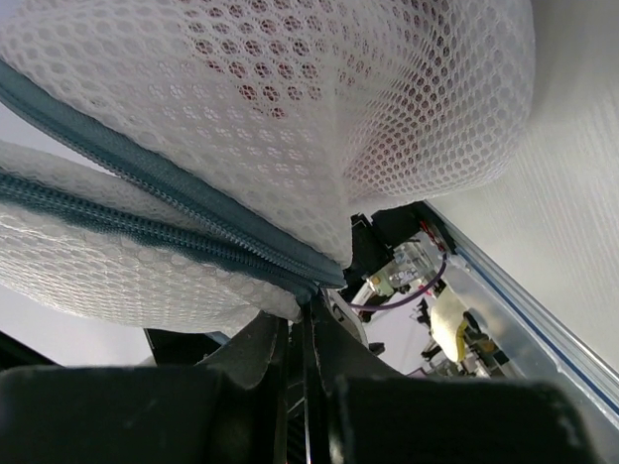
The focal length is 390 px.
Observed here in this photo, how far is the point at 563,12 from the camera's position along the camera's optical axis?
0.095 meters

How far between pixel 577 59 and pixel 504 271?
0.957ft

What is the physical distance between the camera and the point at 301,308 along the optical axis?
0.364ft

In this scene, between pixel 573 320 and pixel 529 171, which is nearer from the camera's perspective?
pixel 529 171

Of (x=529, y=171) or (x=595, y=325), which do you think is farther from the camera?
(x=595, y=325)

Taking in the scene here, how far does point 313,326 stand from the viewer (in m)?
0.096

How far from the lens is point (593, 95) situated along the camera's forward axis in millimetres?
104

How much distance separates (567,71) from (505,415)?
0.364ft

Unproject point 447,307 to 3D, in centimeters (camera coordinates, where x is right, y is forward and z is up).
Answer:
(76.0, 212.9, -41.7)

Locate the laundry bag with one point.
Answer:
(318,103)

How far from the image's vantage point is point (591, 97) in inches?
4.15

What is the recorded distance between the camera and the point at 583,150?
124mm

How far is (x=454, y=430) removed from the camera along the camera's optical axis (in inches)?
1.21

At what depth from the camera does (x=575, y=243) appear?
17.7cm

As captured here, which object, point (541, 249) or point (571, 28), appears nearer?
point (571, 28)

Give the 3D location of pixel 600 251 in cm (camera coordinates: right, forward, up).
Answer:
(12.0, 15.9, -0.8)

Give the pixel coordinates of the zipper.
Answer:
[159, 190]

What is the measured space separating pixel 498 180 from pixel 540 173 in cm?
5.5

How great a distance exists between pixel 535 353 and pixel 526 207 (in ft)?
1.144
